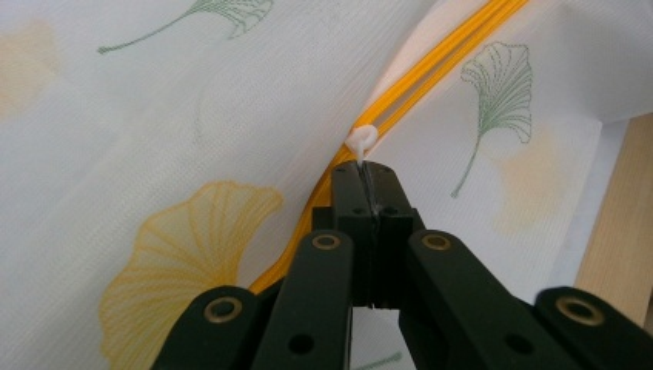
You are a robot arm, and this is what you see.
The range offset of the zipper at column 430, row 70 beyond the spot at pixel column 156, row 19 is 2.8 cm.
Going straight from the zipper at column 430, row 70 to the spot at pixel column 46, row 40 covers 13.6 cm.
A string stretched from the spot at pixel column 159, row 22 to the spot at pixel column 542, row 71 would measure 16.7 cm.
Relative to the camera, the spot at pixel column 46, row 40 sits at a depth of 10.2 cm.
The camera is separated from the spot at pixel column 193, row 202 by 8.8 cm.
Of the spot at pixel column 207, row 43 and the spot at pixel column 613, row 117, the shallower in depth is the spot at pixel column 207, row 43.
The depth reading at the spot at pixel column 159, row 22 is 11.3 cm.
